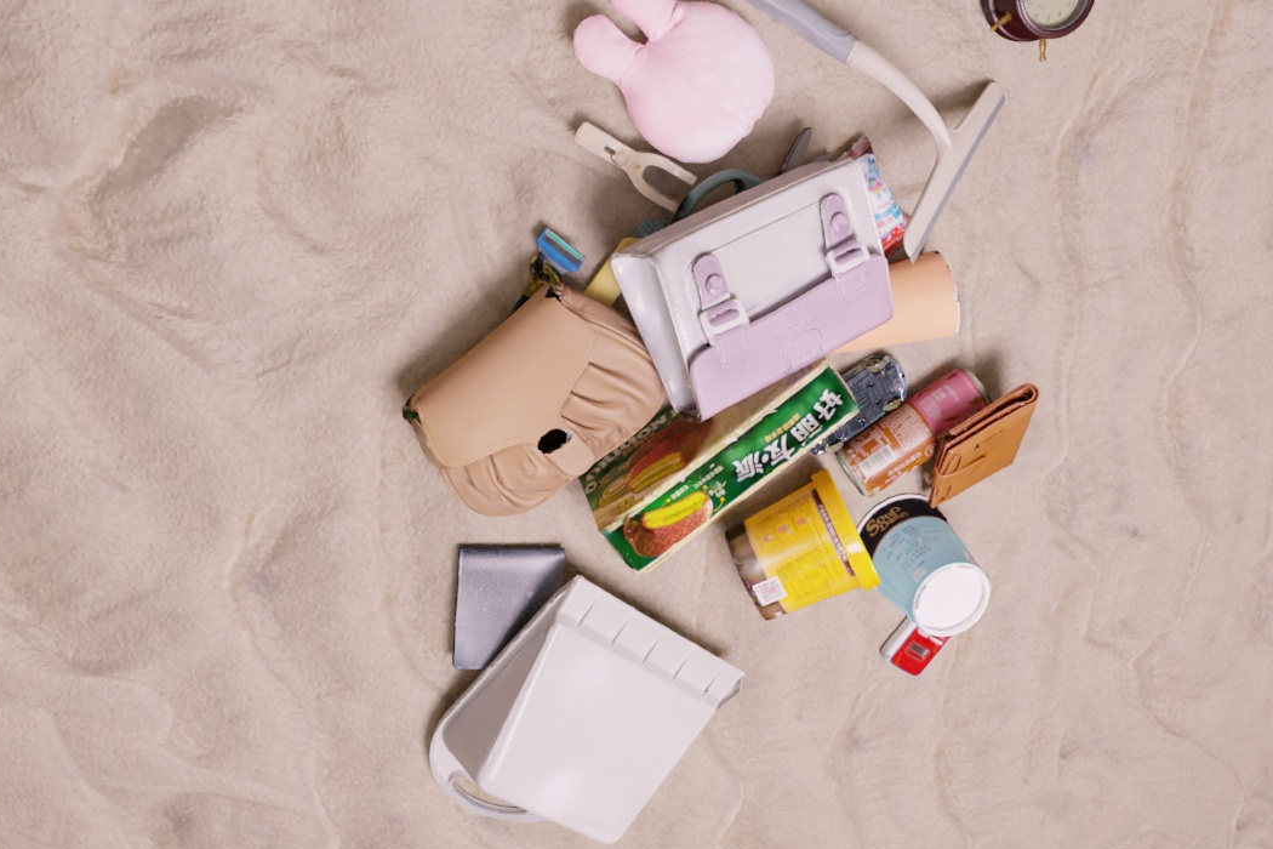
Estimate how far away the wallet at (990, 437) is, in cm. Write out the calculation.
Edges: (1035, 385), (932, 505)
Real span ≈ 14.9 cm
Apparent span = √((1035 − 932)² + (505 − 385)²) = 158 px
Focal length ≈ 1110 px
Distance from the camera = focal length × real span / apparent span = 1110 × 14.9 / 158 = 104.7 cm
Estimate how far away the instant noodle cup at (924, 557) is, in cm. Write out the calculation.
Edges: (876, 505), (967, 629)
Real span ≈ 15.0 cm
Apparent span = √((967 − 876)² + (629 − 505)²) = 154 px
Distance from the camera = focal length × real span / apparent span = 1110 × 15.0 / 154 = 108.1 cm
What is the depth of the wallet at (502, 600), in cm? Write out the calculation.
Edges: (480, 544), (480, 670)
Real span ≈ 11.6 cm
Apparent span = 670 − 544 = 126 px
Distance from the camera = focal length × real span / apparent span = 1110 × 11.6 / 126 = 102.2 cm
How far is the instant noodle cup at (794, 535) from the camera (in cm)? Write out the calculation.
Edges: (812, 474), (868, 590)
Real span ≈ 12.0 cm
Apparent span = √((868 − 812)² + (590 − 474)²) = 129 px
Distance from the camera = focal length × real span / apparent span = 1110 × 12.0 / 129 = 103.3 cm
